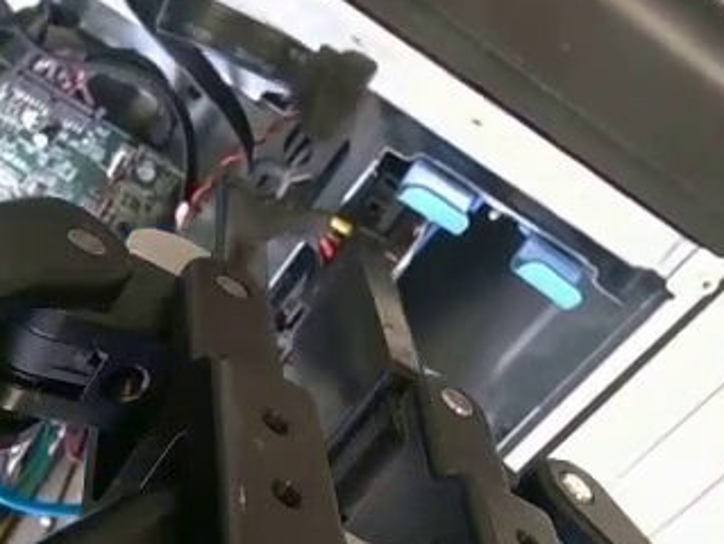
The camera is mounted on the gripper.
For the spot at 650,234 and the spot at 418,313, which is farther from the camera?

the spot at 418,313

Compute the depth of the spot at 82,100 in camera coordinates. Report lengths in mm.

320 mm

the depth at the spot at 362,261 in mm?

153 mm

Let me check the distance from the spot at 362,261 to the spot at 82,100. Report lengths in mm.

204 mm

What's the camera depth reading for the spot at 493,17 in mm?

168 mm

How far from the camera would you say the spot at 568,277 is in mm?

203 mm

